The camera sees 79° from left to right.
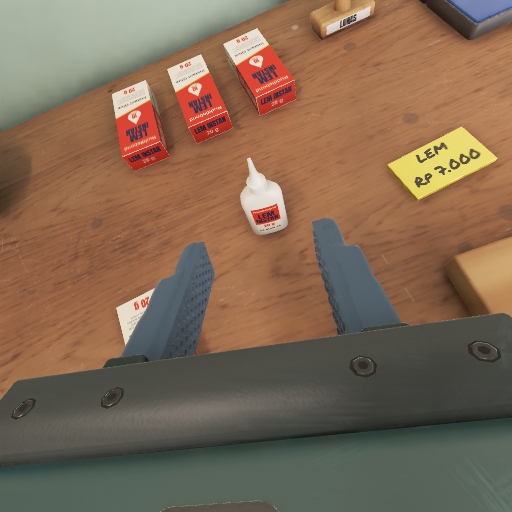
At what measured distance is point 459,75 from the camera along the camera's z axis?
281 millimetres

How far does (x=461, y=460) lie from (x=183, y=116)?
1.172 ft

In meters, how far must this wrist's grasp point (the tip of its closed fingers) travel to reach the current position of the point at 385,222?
0.134

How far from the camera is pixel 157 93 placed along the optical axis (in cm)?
35.6

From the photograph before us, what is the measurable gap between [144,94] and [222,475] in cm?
36.3

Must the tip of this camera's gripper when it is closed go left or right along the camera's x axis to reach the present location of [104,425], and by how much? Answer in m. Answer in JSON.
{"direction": "left", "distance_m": 0.031}

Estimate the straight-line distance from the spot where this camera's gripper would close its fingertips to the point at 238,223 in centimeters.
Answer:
11.7

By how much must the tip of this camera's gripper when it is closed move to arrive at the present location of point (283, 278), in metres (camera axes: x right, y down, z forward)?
(0.019, 0.021, 0.086)

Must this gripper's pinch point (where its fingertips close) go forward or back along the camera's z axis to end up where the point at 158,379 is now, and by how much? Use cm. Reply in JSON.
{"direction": "back", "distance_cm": 8.8}

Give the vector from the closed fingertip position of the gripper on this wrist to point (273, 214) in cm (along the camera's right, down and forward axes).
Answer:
(1.1, -2.7, 7.7)

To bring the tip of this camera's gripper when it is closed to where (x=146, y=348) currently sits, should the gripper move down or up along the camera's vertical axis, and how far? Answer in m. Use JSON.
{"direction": "down", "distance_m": 0.031}

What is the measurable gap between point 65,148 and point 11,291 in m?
0.168

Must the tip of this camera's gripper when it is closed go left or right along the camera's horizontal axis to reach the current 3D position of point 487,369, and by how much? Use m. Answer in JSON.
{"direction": "right", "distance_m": 0.036}

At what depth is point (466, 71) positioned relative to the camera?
0.281 m

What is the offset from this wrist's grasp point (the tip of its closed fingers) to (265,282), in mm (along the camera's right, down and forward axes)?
(5, 24, 88)

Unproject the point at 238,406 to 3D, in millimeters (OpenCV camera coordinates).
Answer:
(-3, 27, 55)

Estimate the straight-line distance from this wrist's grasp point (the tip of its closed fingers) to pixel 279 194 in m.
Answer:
0.073

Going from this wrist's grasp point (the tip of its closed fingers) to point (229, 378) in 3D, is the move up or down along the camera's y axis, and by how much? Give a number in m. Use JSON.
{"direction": "down", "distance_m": 0.028}

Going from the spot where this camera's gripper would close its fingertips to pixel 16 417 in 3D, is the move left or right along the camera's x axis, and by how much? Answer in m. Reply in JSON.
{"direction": "left", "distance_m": 0.052}

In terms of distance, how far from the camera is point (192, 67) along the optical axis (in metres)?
0.327
